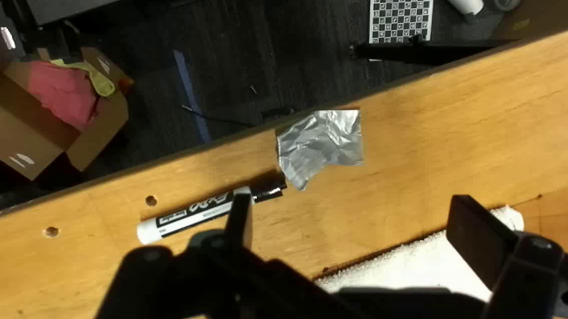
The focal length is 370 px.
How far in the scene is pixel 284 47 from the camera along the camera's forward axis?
110.0 cm

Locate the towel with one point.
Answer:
[411,269]

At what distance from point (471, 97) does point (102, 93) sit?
925 mm

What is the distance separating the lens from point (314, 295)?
3.34 inches

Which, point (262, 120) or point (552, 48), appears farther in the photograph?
point (262, 120)

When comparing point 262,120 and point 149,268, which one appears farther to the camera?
point 262,120

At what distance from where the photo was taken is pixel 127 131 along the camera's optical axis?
111.5 centimetres

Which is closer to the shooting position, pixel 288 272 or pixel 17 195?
pixel 288 272

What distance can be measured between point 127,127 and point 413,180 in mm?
990

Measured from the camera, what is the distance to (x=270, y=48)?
1095 mm

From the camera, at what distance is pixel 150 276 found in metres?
0.098

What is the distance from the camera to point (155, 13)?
1019 millimetres

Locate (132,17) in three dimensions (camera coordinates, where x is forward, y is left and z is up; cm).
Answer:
(101.3, 41.9, 39.4)

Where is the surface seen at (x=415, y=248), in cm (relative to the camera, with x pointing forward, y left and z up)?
(33.5, -11.9, -8.1)

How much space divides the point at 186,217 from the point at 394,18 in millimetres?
1042

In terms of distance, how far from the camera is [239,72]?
1.105 meters

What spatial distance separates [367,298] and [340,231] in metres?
0.236

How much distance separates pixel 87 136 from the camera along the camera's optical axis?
92.3 cm
